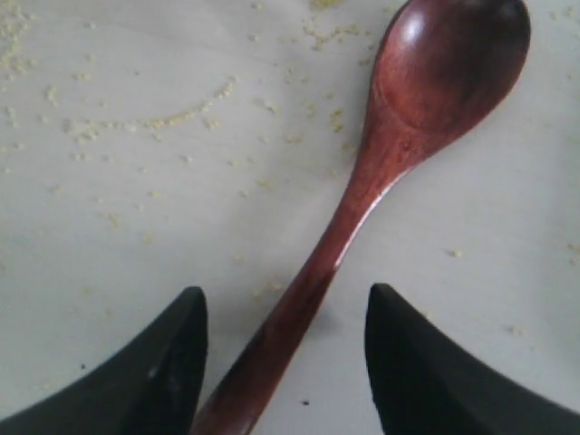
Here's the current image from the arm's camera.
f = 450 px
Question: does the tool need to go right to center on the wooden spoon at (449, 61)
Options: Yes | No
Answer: Yes

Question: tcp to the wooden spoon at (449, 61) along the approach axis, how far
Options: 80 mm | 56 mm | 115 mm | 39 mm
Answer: 39 mm

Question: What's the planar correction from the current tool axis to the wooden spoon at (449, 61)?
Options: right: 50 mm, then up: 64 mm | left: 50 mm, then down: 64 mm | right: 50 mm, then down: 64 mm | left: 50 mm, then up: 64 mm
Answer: right: 50 mm, then up: 64 mm

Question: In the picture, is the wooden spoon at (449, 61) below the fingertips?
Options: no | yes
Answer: no

